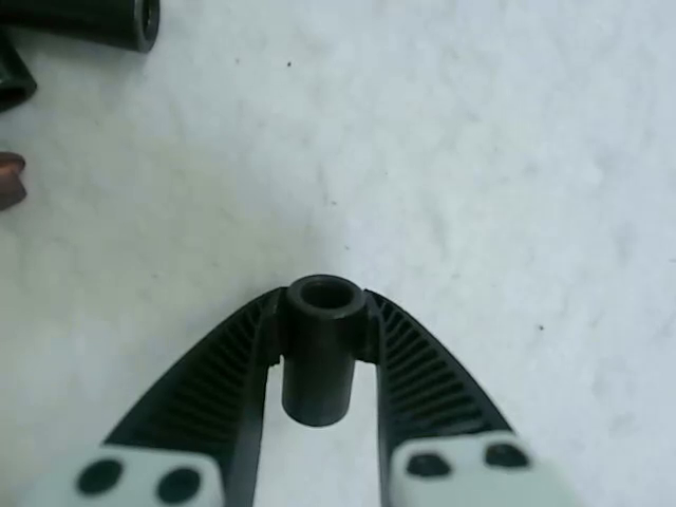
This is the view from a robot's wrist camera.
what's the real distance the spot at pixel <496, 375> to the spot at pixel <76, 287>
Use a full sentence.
From the spot at pixel <496, 375> to the spot at pixel <76, 287> it is 14.2 cm.
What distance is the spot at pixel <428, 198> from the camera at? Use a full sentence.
The estimated depth of the spot at pixel <428, 198> from the camera is 15.9 cm.
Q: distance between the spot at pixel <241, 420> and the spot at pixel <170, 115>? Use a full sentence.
In the real scene, the spot at pixel <241, 420> and the spot at pixel <170, 115> are separated by 9.8 cm, point to point.
